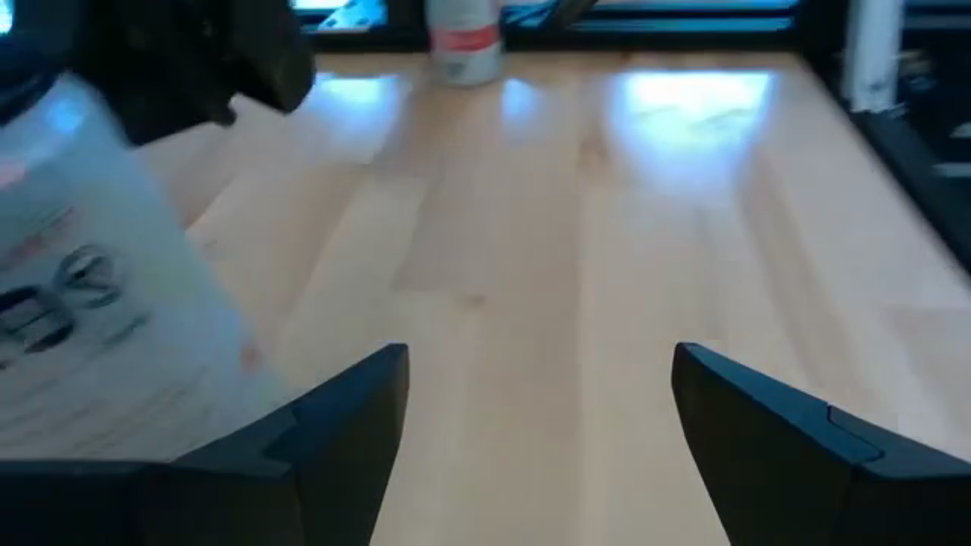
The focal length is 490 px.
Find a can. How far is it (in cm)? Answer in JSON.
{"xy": [463, 53], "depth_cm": 39.5}
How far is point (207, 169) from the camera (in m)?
0.347
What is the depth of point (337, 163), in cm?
34.3
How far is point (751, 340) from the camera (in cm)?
22.1
